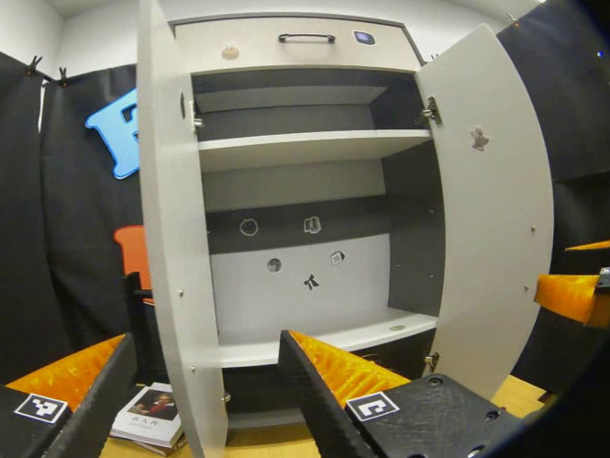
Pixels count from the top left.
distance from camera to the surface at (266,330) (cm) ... 72.9
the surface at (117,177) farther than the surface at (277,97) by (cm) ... 14.9
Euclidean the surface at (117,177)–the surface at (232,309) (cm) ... 57.7
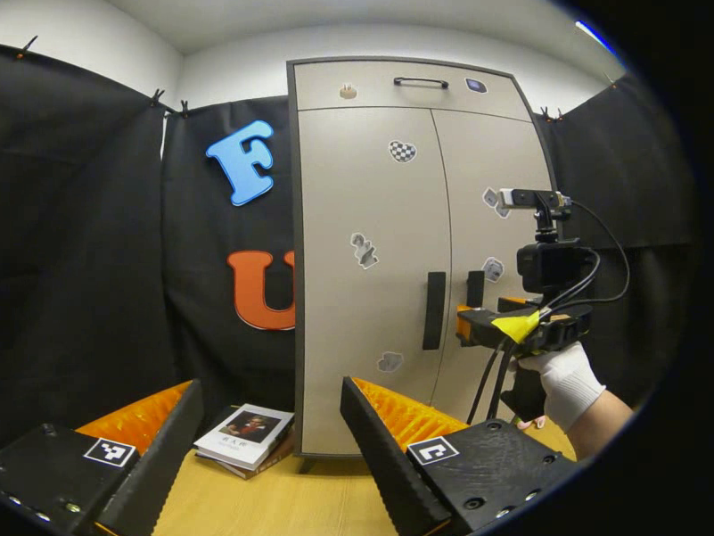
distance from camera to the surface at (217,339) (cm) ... 106.1
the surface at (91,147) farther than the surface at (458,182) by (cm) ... 8.5
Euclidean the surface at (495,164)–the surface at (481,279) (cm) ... 25.5
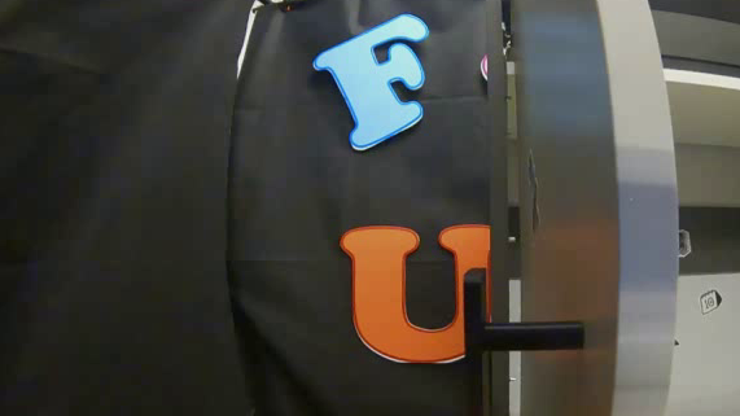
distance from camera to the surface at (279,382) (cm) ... 78.5
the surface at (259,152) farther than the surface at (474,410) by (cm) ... 73.7
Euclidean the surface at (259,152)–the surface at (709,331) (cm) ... 91.1
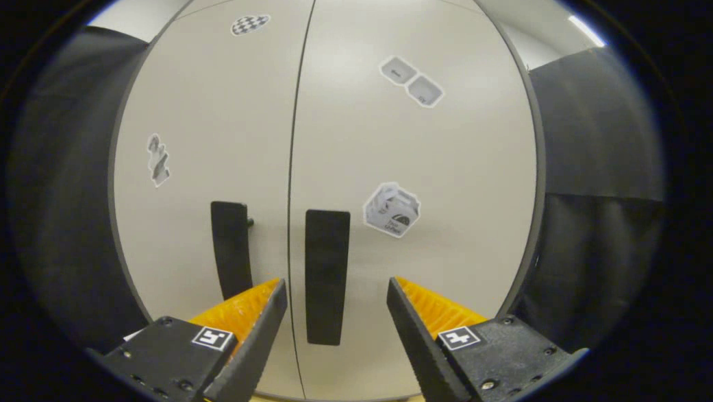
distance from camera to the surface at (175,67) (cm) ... 13.8
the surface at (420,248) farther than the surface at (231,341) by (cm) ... 12.5
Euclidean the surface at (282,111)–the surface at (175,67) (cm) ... 17.0
